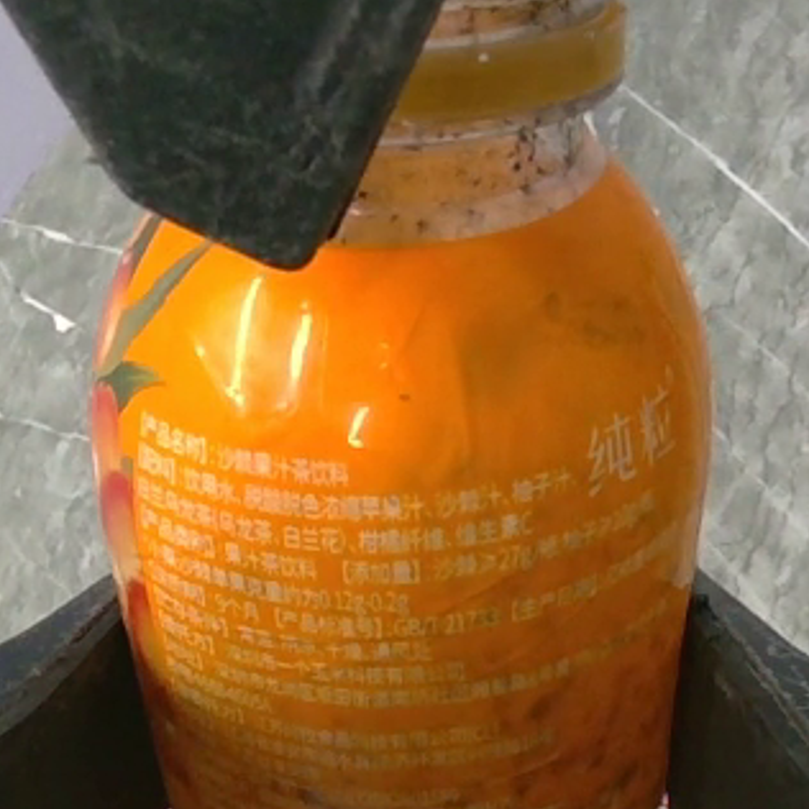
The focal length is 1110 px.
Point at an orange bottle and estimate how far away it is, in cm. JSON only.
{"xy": [421, 469], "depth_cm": 8.7}
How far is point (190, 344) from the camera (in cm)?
9.0
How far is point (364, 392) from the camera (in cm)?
8.6
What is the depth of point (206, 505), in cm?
9.2
